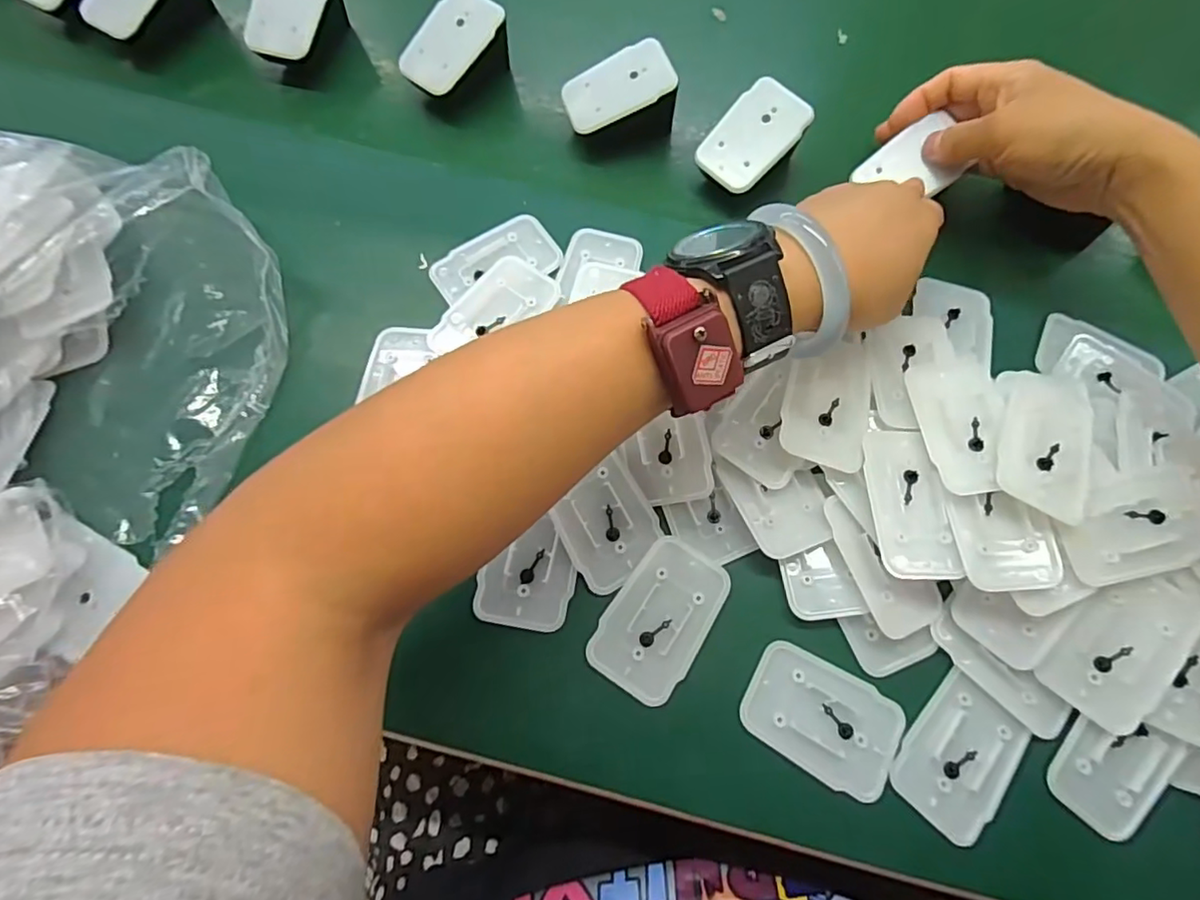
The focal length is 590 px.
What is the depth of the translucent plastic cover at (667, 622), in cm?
27.8
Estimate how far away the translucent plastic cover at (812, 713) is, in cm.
26.7
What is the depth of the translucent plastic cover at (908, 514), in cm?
27.3
